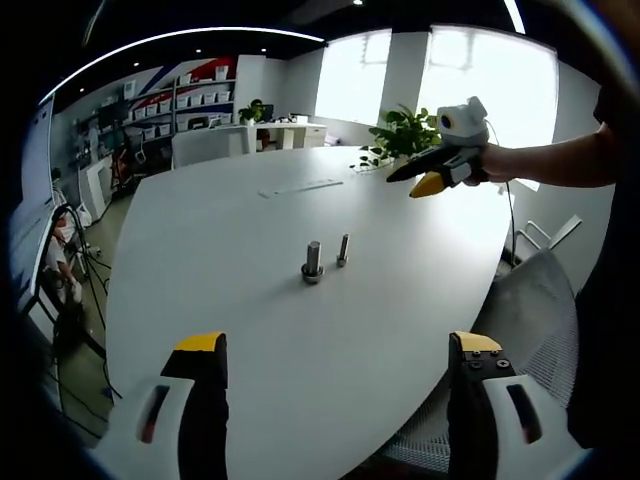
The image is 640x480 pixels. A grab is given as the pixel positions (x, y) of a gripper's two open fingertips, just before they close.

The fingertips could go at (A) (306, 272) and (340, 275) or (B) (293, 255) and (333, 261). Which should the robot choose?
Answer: B

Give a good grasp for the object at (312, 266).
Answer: [[299, 261], [325, 263]]

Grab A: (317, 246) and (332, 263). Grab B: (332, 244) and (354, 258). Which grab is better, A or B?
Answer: B

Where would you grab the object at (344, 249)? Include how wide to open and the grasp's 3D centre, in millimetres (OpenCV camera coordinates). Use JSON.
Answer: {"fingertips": [[330, 254], [356, 249]], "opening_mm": 50, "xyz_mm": [21, 12, 366]}

